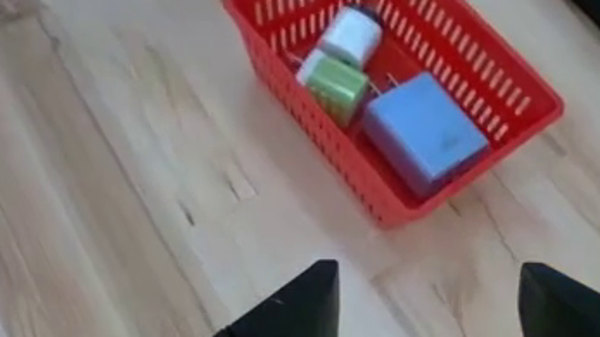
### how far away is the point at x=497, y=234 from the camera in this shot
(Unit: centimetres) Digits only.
30.1

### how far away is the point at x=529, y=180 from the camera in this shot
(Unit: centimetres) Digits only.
31.9

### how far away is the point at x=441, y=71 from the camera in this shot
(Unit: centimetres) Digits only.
33.2

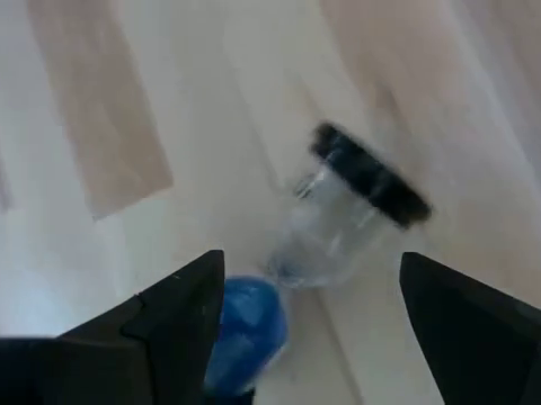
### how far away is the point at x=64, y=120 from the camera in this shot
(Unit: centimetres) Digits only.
18.2

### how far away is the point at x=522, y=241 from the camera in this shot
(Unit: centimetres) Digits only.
12.4

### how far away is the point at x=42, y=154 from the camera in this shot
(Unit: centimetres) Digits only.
18.5

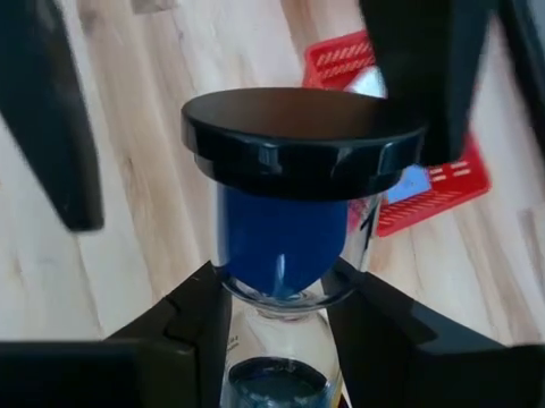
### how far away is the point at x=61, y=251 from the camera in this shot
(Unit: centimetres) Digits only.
27.0

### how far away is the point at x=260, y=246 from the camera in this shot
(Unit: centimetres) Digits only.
6.4

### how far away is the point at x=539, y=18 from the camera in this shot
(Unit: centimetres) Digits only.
40.2

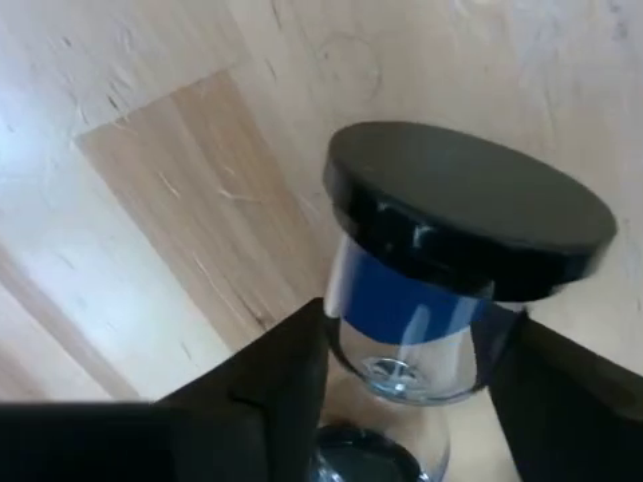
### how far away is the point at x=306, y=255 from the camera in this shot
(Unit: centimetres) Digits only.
10.6

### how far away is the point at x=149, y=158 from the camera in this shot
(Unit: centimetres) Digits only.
9.7

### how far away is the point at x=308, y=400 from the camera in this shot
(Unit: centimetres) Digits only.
8.3

